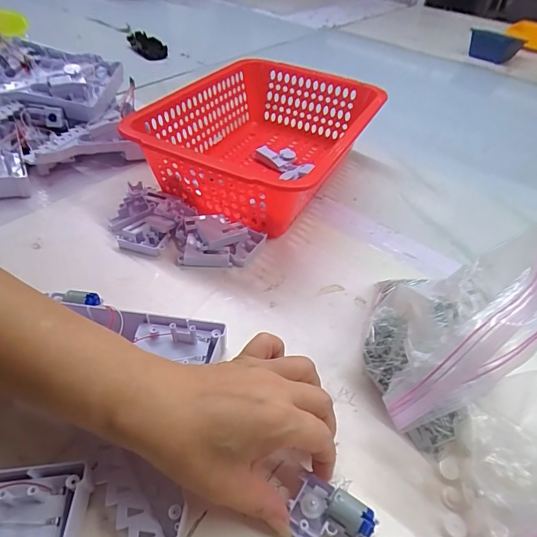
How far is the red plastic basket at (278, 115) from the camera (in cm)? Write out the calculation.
Edge pixels: (119, 130), (386, 95)
Physical span: about 34.5 cm
Apparent span = sqrt((386 - 119)^2 + (130 - 95)^2) = 269 px
Focal length: about 390 px
Distance from the camera = focal length * physical span / apparent span = 390 * 34.5 / 269 = 50.0 cm
